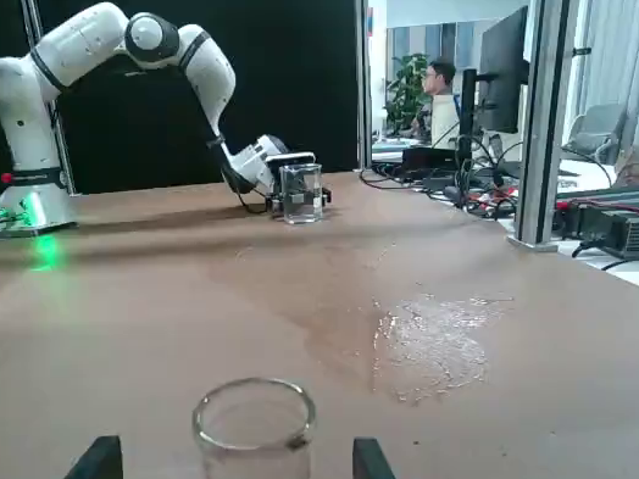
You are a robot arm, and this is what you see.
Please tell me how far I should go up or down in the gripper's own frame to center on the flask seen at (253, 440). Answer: You'd move 8.3 cm down.
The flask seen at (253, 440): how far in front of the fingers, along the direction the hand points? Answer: It's 18.2 cm.
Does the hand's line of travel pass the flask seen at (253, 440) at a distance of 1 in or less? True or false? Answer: false
